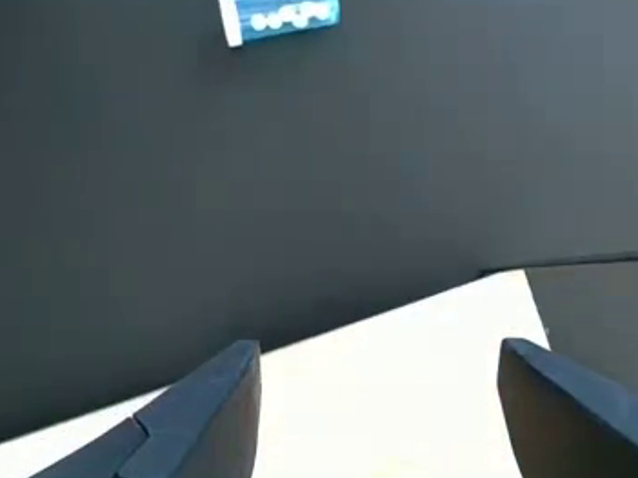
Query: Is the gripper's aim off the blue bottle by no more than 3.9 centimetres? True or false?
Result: false
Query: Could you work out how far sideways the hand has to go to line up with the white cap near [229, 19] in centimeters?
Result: left 6.9 centimetres
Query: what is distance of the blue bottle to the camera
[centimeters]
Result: 31.3 centimetres
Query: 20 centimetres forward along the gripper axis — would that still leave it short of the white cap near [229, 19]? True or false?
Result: true
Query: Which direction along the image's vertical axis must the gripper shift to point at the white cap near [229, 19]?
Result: up
